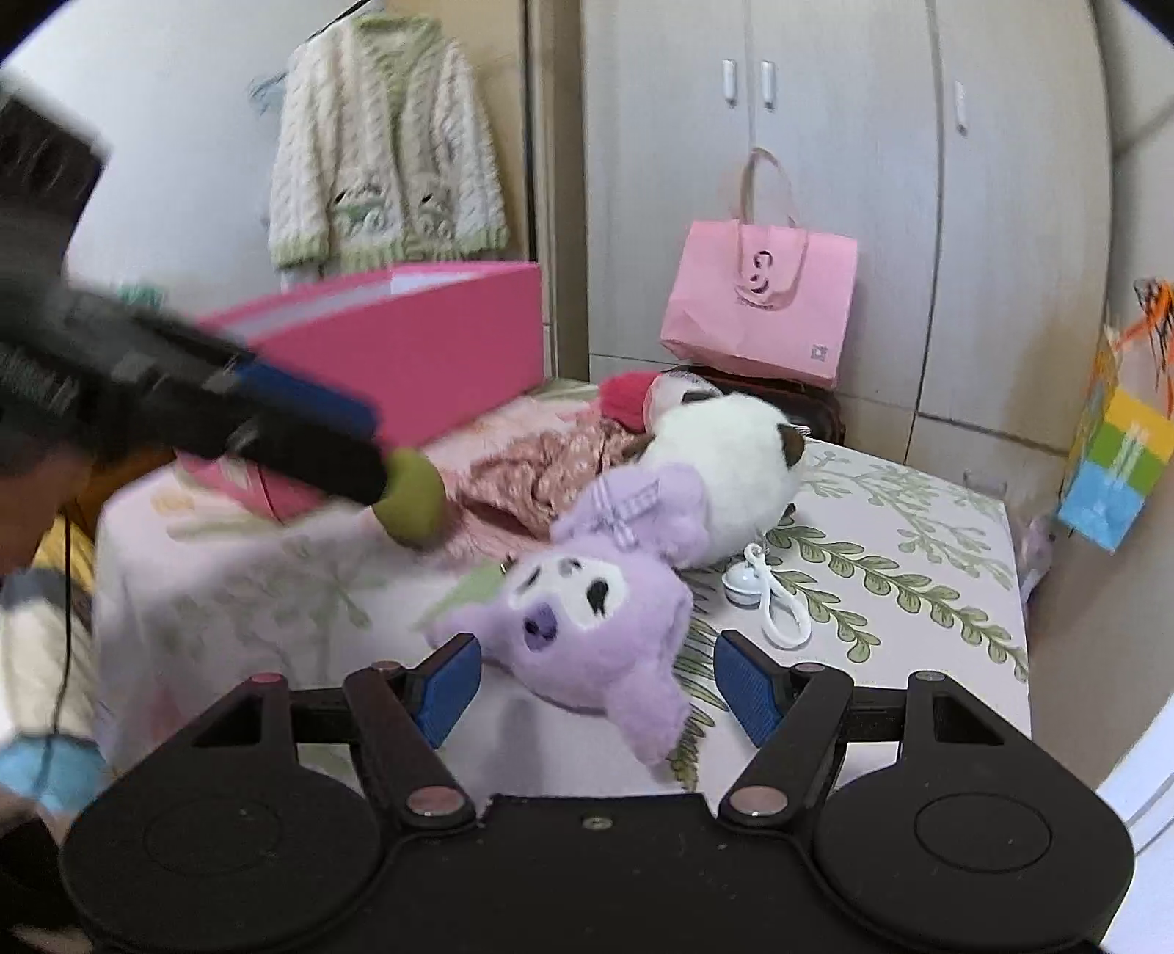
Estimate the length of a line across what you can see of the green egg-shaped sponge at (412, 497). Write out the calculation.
Actual size ≈ 4.6 cm
Edge pixels: (400, 542), (425, 456)
Apparent size = sqrt((425 - 400)^2 + (542 - 456)^2) = 90 px
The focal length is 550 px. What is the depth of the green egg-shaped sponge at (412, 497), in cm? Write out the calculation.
Distance = focal length * actual size / apparent size = 550 * 4.6 / 90 = 28.1 cm
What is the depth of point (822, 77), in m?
0.669
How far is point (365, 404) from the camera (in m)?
0.183
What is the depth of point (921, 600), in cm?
22.5
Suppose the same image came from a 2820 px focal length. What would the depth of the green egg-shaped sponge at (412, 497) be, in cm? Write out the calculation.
Distance = focal length * actual size / apparent size = 2820 * 4.6 / 90 = 144.1 cm
